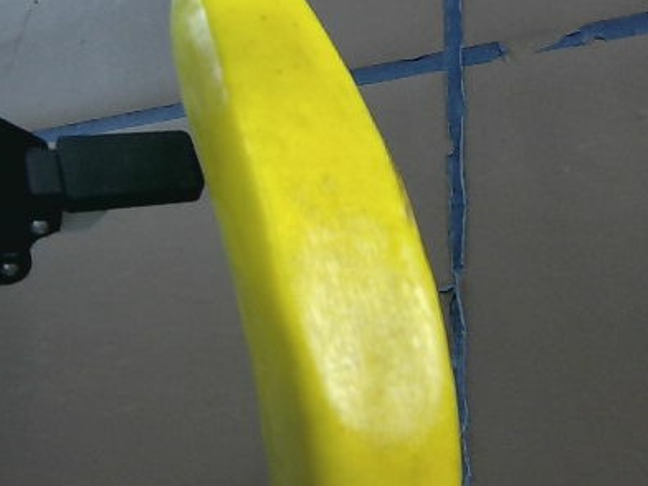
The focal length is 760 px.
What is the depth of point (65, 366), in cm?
44.4
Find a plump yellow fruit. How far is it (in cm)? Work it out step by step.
Pixel: (339, 303)
Edges: (232, 265), (415, 224)
Apparent size = √((415 - 232)² + (265 - 224)²) = 188 px
True size ≈ 3.1 cm
Distance = focal length · true size / apparent size = 760 · 3.1 / 188 = 12.5 cm
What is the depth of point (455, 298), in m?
0.335
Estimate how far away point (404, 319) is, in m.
0.118
